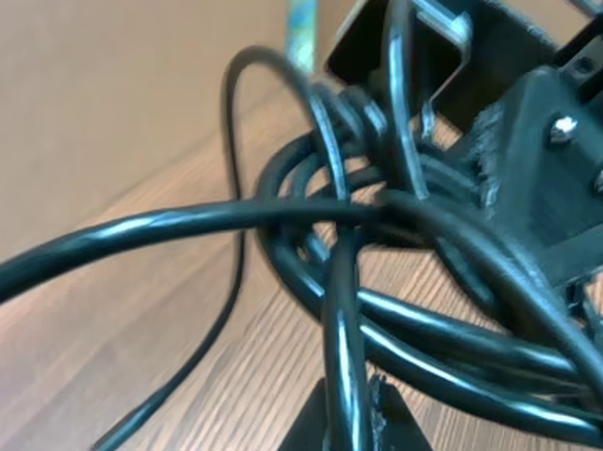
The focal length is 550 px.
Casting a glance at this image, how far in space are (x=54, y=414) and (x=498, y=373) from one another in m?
0.462

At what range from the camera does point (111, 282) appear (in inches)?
23.43

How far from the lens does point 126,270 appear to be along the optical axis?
609 millimetres

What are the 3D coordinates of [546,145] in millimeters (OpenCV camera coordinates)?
(75, -25, 159)

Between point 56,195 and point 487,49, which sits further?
point 56,195

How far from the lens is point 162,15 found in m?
0.670

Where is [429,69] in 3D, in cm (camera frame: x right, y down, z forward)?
(4.6, -5.6, 19.1)

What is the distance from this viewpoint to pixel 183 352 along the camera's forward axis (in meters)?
0.525

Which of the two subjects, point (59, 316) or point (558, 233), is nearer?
point (558, 233)

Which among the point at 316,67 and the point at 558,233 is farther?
the point at 316,67

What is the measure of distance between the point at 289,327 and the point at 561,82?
0.418 meters

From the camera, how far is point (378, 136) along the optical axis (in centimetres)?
12.9

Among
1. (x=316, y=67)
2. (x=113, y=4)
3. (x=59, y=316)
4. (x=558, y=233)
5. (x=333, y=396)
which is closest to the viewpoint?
(x=333, y=396)

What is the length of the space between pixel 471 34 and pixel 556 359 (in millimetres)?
132

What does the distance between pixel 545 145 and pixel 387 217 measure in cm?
7.7

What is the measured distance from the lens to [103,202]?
27.31 inches

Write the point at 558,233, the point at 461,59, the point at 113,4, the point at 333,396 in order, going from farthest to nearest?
1. the point at 113,4
2. the point at 461,59
3. the point at 558,233
4. the point at 333,396

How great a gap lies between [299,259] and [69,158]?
58.3cm

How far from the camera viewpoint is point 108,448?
453 mm

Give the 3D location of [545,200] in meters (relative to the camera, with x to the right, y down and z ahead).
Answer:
(0.072, -0.007, 0.154)

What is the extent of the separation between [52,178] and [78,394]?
0.807ft

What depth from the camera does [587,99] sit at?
0.562 feet

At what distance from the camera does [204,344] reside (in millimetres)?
528
